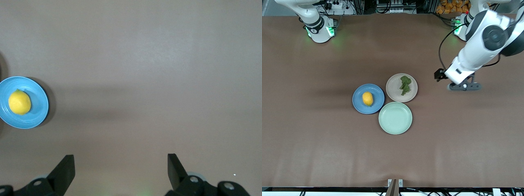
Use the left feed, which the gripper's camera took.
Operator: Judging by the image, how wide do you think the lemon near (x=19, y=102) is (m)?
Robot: ~0.079m.
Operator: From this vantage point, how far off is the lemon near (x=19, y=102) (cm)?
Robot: ~53.3cm.
